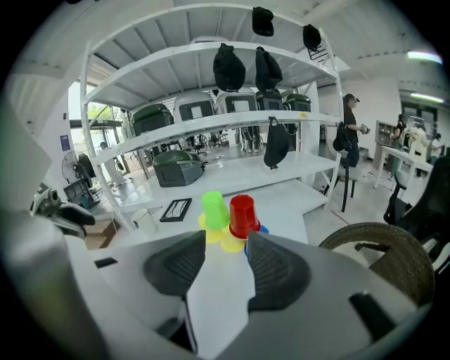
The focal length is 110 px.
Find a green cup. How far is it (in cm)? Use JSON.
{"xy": [216, 211], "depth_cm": 23.6}
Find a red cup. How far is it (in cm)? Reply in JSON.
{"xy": [242, 214], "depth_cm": 19.2}
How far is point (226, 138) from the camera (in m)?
4.99
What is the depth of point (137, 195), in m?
0.67
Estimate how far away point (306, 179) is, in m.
1.35
